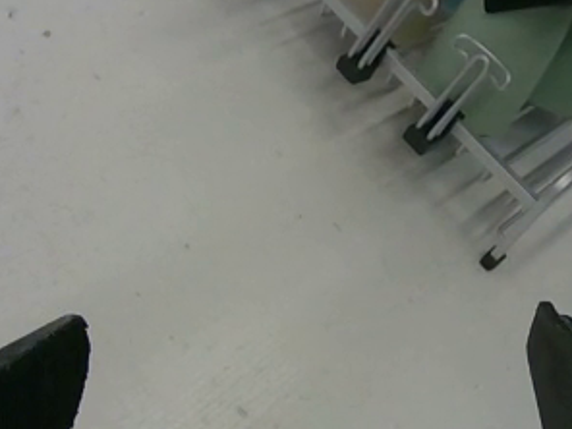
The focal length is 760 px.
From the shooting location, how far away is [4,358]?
122 millimetres

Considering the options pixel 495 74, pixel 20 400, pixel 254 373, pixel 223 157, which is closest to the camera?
pixel 20 400

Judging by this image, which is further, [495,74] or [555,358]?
[495,74]

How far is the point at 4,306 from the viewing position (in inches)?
16.04

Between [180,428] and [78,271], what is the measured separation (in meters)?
0.106

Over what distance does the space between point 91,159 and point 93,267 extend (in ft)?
0.248

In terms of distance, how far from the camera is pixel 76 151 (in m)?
0.475

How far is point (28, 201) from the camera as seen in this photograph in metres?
0.445

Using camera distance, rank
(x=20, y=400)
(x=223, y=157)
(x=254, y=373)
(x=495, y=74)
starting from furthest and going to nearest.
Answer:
(x=223, y=157) → (x=495, y=74) → (x=254, y=373) → (x=20, y=400)

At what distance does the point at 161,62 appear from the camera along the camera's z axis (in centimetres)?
53.5

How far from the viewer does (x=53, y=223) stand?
0.443m

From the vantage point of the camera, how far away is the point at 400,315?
1.561 feet

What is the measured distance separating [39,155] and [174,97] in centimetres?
10.1

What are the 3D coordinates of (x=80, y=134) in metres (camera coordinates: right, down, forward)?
(-0.127, -0.050, 0.482)

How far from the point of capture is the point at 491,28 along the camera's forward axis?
0.454 m

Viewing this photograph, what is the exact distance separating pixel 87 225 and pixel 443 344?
0.752 ft

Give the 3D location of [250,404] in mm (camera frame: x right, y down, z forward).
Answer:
(-19, 105, 414)

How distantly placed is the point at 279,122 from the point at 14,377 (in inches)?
16.78

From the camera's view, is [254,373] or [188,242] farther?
[188,242]

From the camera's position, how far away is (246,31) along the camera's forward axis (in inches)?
22.75

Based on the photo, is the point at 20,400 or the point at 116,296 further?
the point at 116,296

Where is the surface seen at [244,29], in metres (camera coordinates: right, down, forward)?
(-0.031, -0.139, 0.578)

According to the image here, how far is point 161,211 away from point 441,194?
20.4cm
